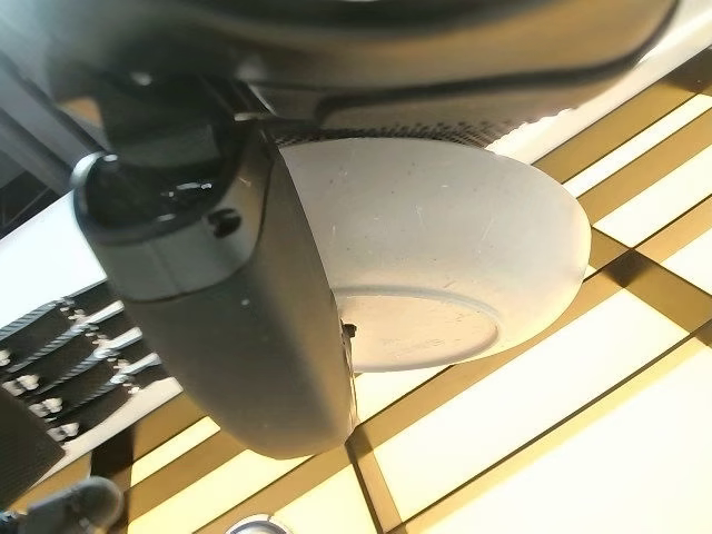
between pixel 223,415 and pixel 542,186 which is further from camera
Answer: pixel 542,186
Taking depth into account, what's the distance between pixel 429,275 and pixel 332,179? Give it in centimeters.
Answer: 4.1
Would you say pixel 332,179 or pixel 344,117 is farther from the camera?
Answer: pixel 332,179
Depth to pixel 414,91, please. Give it in centimeters.
Answer: 6.3
Calculate the distance from pixel 542,186 to pixel 344,117. Give it in centimeters.
Answer: 6.5
Between pixel 223,415 and pixel 414,91, how far is it? Give it in centimeters.
Answer: 7.8
I'm trying to figure out if pixel 429,275 or pixel 197,367 is closer to the camera. Which?
Answer: pixel 197,367
